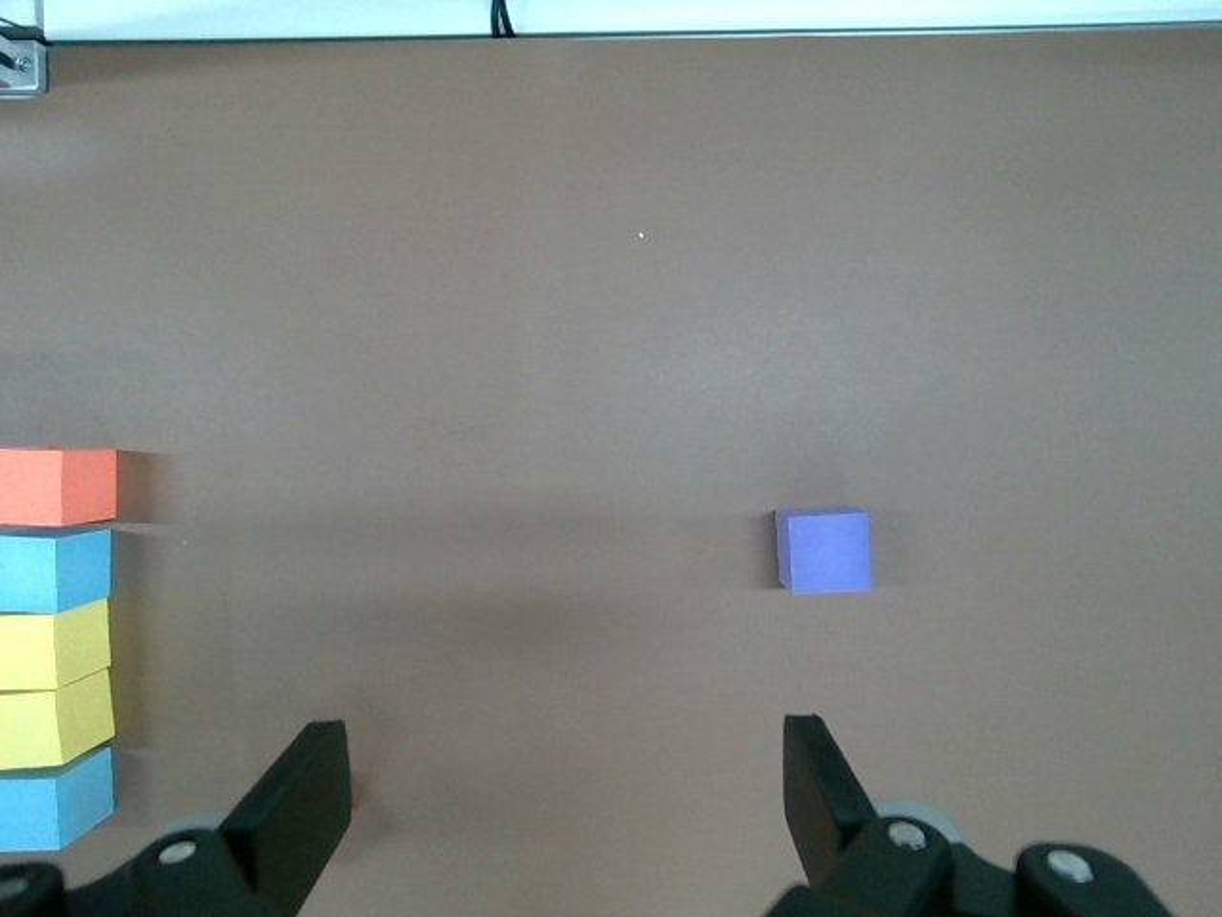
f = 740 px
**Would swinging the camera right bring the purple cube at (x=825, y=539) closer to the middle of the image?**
yes

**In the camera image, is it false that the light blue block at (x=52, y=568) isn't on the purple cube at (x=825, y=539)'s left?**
yes

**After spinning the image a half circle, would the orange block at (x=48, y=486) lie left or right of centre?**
right

